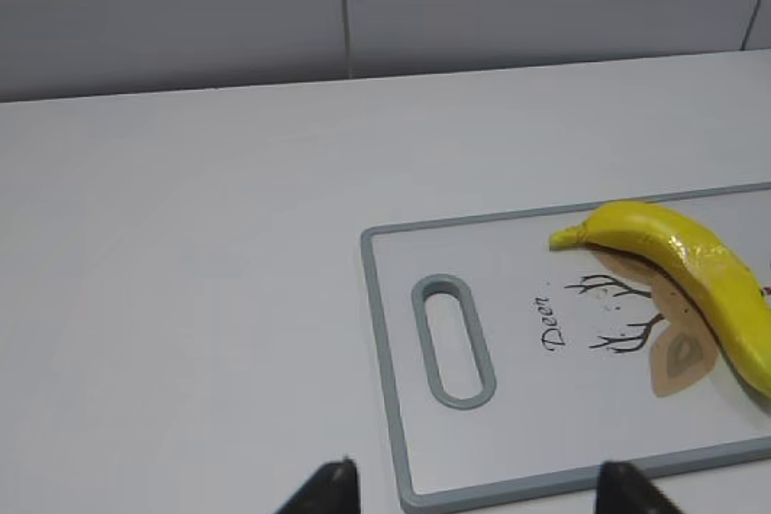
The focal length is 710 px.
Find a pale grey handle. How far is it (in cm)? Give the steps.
Location: (451, 285)
Edges: (422, 350), (483, 333)
Size in the image = √((483 − 422)² + (350 − 333)²) = 63 px
Physical size ≈ 4.1 cm
Depth = focal length × physical size ÷ size in the image = 710 × 4.1 ÷ 63 = 46.2 cm
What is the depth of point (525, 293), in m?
0.483
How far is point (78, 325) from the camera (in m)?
0.467
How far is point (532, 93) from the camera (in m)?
0.661
